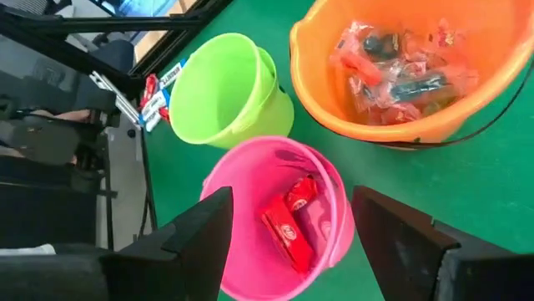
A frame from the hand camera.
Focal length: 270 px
Question: How far left/right, up/down and in/out from the fingertips is the green bucket seen at 225,88? A rough figure will do. Tell me briefly.
Answer: The move is 81 millimetres left, 2 millimetres up and 316 millimetres forward.

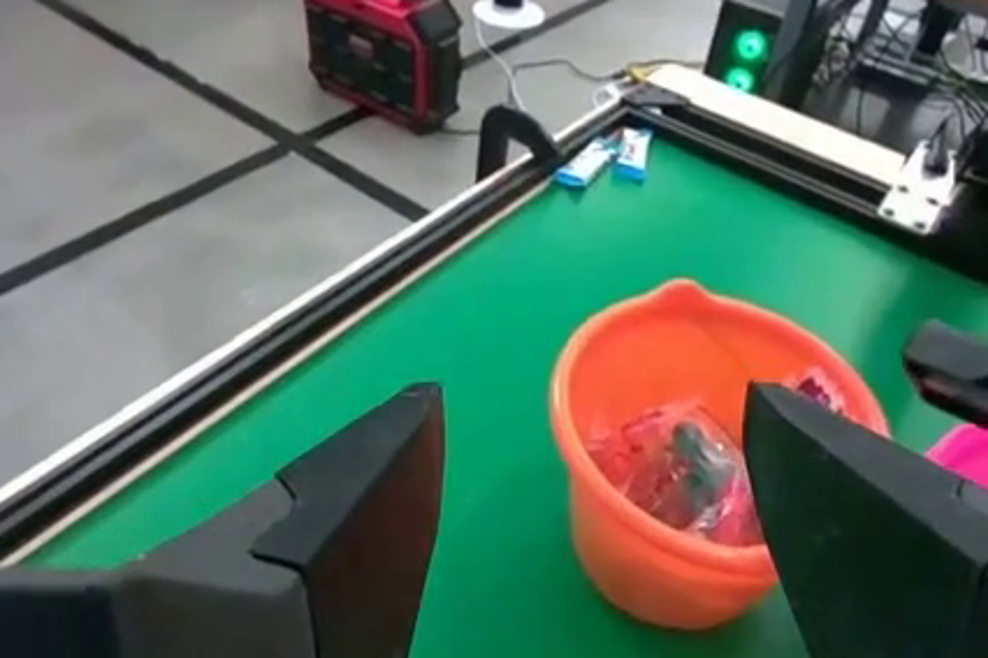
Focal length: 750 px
Question: How far left/right, up/down and in/out from the fingertips is the orange bucket seen at 703,483? A rough figure will do. Tell me briefly.
Answer: The move is 77 millimetres right, 175 millimetres down and 241 millimetres forward.

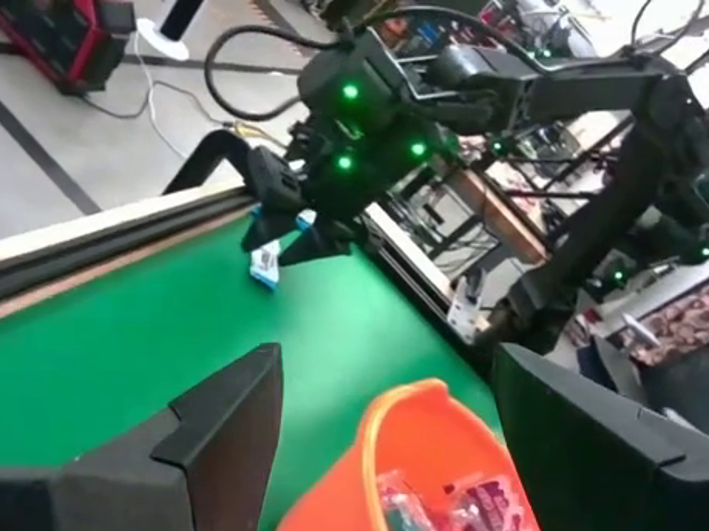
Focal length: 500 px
Question: How far left/right, up/down and in/out from the fingertips is the orange bucket seen at 410,479? A rough figure will do. Tell me briefly.
Answer: The move is 32 millimetres right, 197 millimetres down and 189 millimetres forward.

